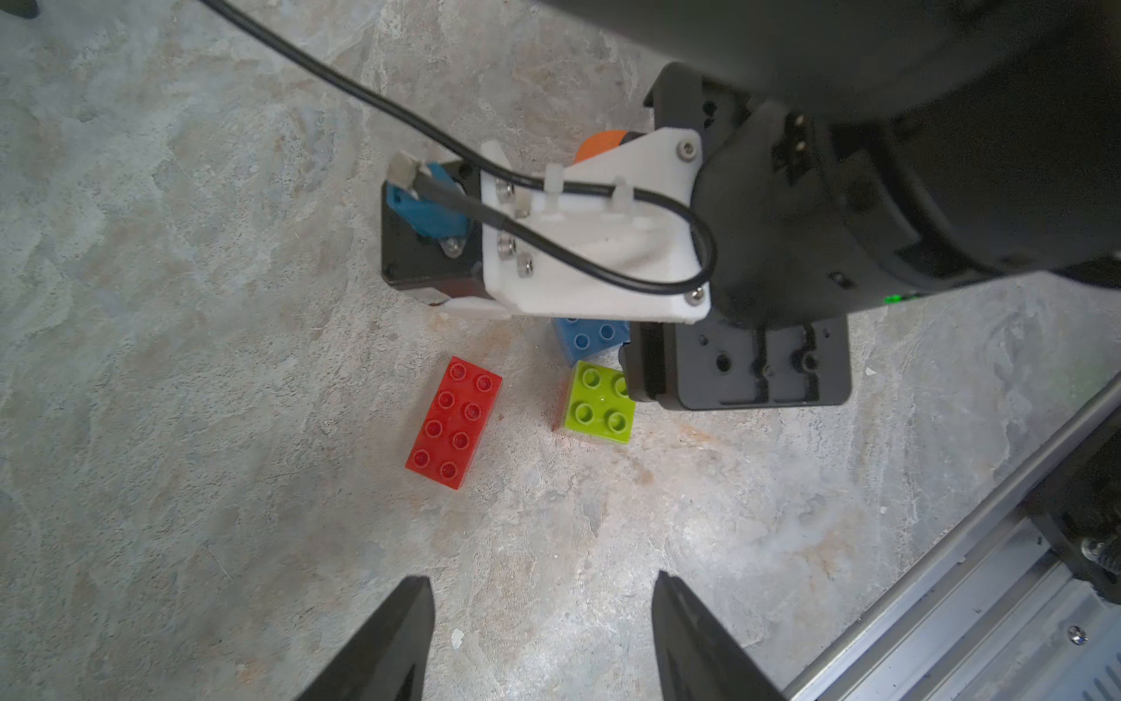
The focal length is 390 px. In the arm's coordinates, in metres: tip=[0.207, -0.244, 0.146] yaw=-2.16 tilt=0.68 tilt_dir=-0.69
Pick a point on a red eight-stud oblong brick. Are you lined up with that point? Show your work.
Red eight-stud oblong brick: pixel (441, 454)
Going straight down, the gripper lands at: (526, 512)
Error right in the image ≈ -0.047 m
Error up in the image ≈ 0.030 m
Image right, in the arm's axes = (cos(yaw), sin(yaw)) = (cos(-2.16), sin(-2.16)) = (-0.556, -0.831)
Image up, in the arm's axes = (-sin(yaw), cos(yaw)) = (0.831, -0.556)
Move = error right · image right + error up · image up = -0.047 · (-0.556, -0.831) + 0.030 · (0.831, -0.556) = (0.051, 0.022) m
Goal = tip + move = (0.207, -0.244) + (0.051, 0.022) = (0.258, -0.222) m
Distance to move = √(0.051² + 0.022²) = 0.056 m
Lined up (within 0.02 m)? 0.056 ≥ 0.02, so no
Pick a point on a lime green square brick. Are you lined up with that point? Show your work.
Lime green square brick: pixel (601, 407)
Going straight down, the gripper lands at: (526, 512)
Error right in the image ≈ 0.037 m
Error up in the image ≈ 0.052 m
Image right, in the arm's axes = (cos(yaw), sin(yaw)) = (cos(-2.16), sin(-2.16)) = (-0.556, -0.831)
Image up, in the arm's axes = (-sin(yaw), cos(yaw)) = (0.831, -0.556)
Move = error right · image right + error up · image up = 0.037 · (-0.556, -0.831) + 0.052 · (0.831, -0.556) = (0.023, -0.060) m
Goal = tip + move = (0.207, -0.244) + (0.023, -0.060) = (0.230, -0.304) m
Distance to move = √(0.023² + (-0.060)²) = 0.064 m
Lined up (within 0.02 m)? 0.064 ≥ 0.02, so no
